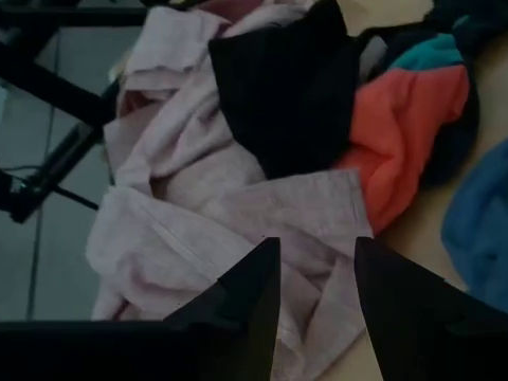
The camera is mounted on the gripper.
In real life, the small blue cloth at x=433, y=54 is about 3.9 cm long.
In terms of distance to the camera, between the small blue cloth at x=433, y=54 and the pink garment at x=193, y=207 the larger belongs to the pink garment.
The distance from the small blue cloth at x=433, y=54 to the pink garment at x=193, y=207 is 19.8 cm.
